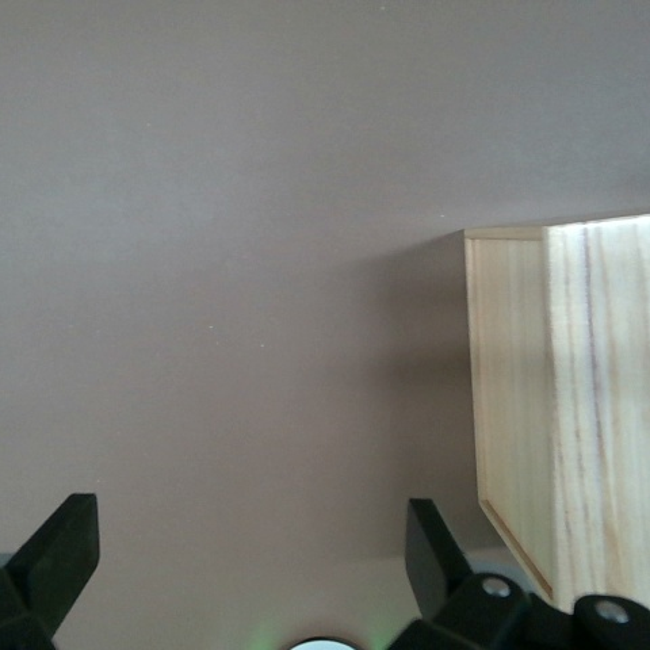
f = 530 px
Operator: In gripper-forward terms, how far away is the wooden box at pixel (593, 314) from the tips? Roughly is fine.
Robot: The wooden box at pixel (593, 314) is 0.25 metres ahead.
Operator: What two moves in the plane at right angles to the fingers would put the TCP in line with the wooden box at pixel (593, 314)? Roughly is fine.
Robot: Move 0.25 metres right and 0.05 metres up to align with the wooden box at pixel (593, 314).
